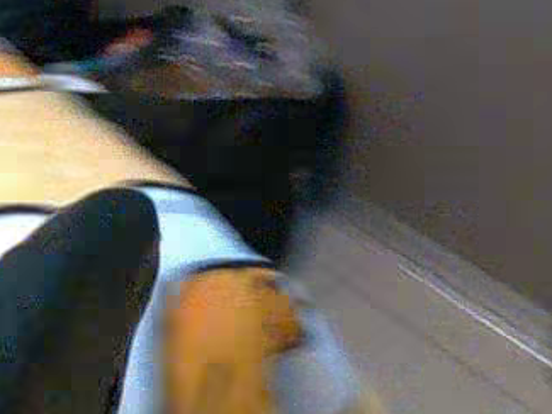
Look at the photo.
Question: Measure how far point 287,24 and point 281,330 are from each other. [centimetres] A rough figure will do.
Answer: 78cm.

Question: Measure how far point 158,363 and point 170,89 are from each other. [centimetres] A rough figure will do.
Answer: 80cm.

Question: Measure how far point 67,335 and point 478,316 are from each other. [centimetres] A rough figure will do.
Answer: 104cm.

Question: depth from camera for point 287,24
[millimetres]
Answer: 1041mm.

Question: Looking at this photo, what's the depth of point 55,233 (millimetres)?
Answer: 85mm.

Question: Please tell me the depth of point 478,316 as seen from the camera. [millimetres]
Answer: 1046mm.

